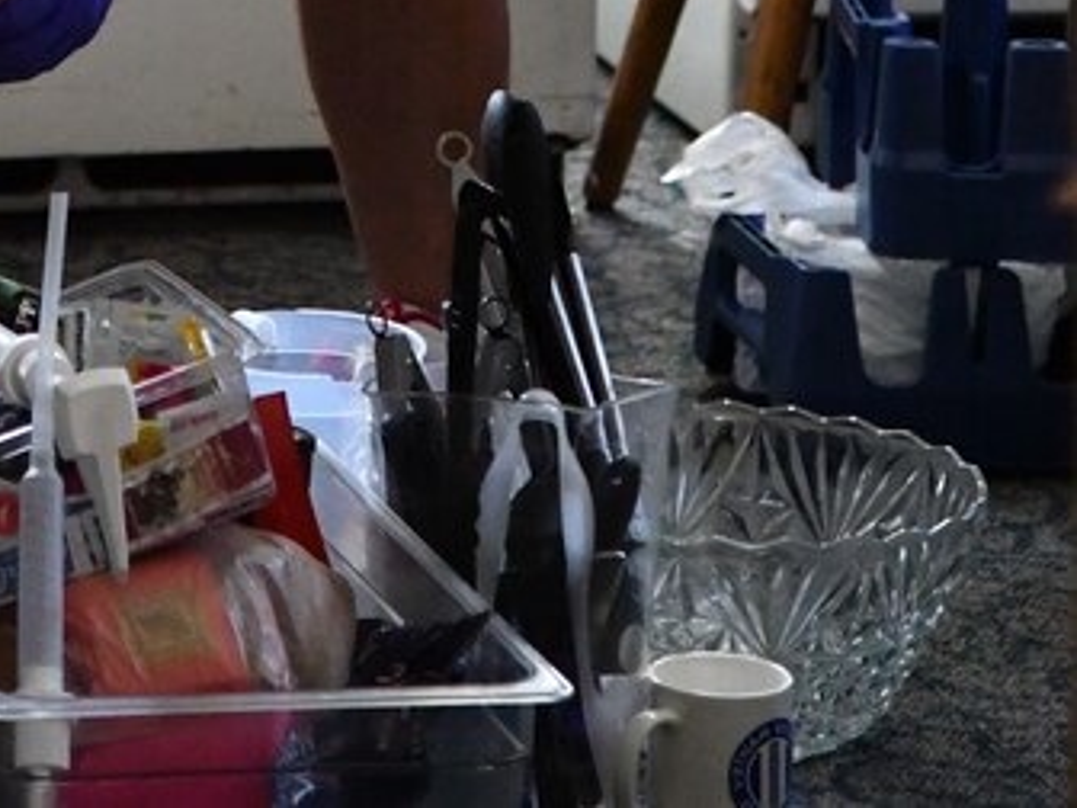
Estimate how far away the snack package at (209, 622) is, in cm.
765.3
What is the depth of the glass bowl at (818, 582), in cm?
798.4
